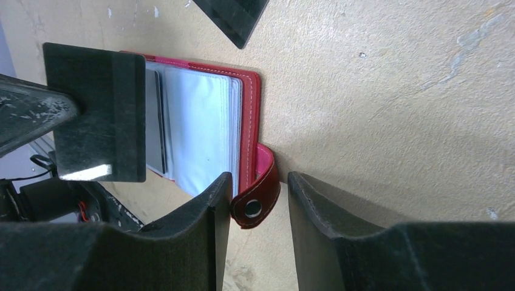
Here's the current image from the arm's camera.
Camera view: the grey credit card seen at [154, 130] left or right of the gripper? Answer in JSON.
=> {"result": "left"}
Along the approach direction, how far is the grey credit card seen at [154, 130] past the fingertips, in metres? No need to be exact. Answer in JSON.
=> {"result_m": 0.06}
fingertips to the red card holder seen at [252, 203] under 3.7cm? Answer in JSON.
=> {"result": true}
